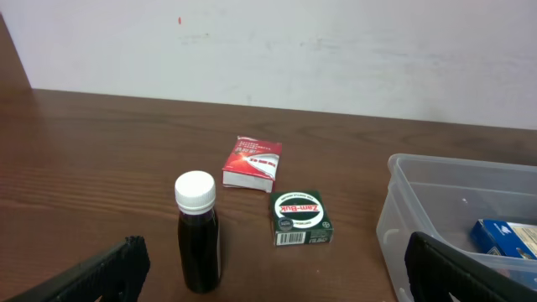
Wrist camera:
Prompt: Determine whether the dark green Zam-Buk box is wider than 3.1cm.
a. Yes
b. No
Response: a. Yes

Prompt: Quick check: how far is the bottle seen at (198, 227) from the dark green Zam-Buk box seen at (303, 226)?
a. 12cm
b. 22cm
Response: a. 12cm

